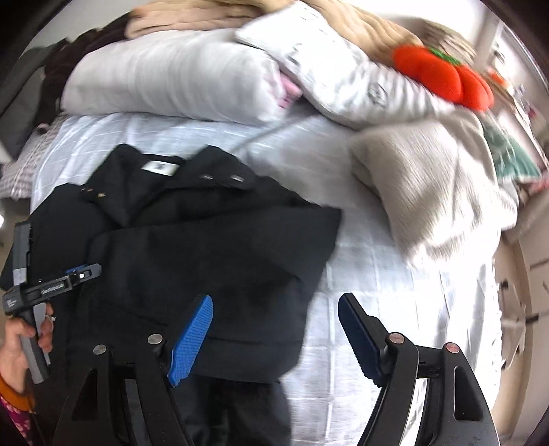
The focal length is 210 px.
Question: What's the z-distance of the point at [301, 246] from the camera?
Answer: 0.208m.

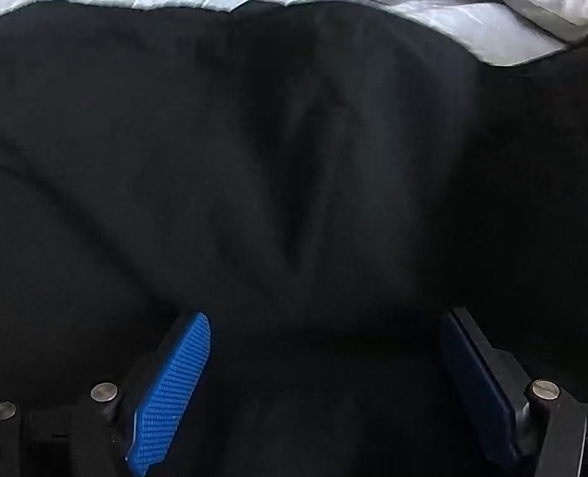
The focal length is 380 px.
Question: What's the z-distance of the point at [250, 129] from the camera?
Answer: 0.137m.

